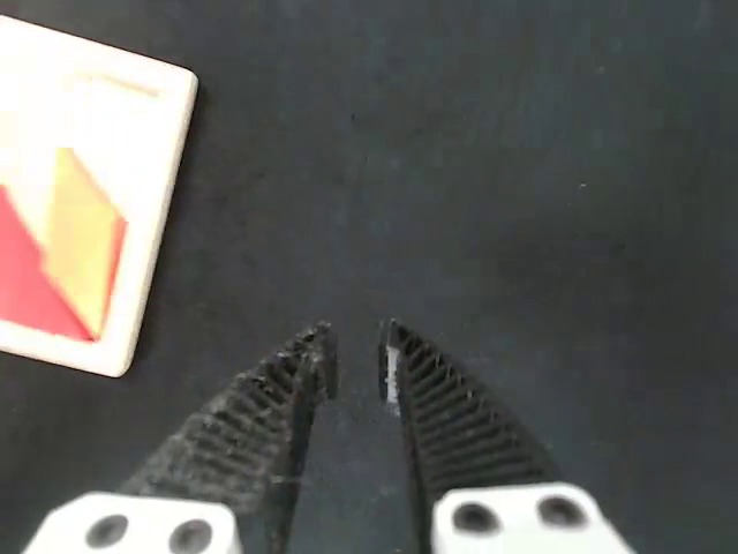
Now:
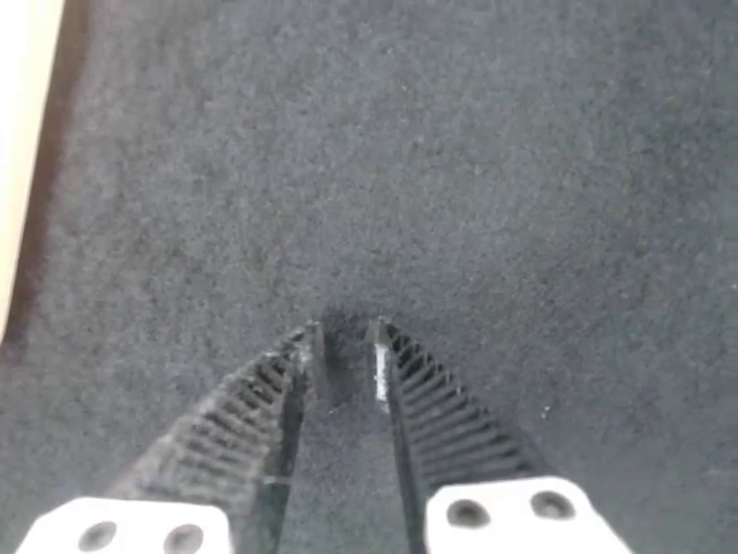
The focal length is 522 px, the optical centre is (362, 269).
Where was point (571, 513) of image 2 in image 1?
on the gripper
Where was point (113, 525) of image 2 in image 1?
on the gripper
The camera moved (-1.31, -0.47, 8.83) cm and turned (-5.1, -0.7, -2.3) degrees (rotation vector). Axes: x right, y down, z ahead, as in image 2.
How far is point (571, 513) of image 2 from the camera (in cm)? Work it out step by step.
Match in image 1: it moves with the camera, so can't triangulate
Estimated depth ~ 7.5 cm
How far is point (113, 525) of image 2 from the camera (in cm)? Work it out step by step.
Match in image 1: it moves with the camera, so can't triangulate
Estimated depth ~ 7.0 cm
